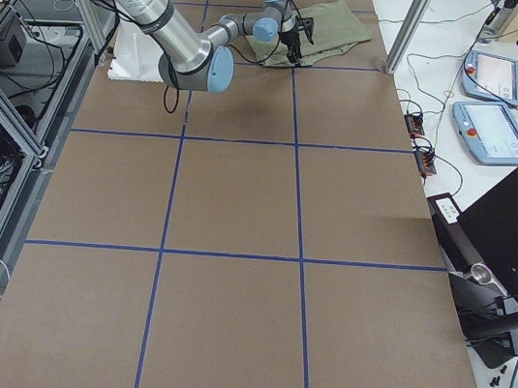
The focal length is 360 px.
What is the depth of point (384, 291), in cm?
95.9
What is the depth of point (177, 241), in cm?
104.0
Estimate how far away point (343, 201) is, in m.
1.12
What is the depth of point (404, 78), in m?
1.58
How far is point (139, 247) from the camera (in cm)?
102.9
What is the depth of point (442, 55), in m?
1.68
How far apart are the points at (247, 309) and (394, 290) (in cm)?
39.9
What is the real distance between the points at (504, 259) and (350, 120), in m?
0.61
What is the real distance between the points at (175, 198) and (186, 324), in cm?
36.3
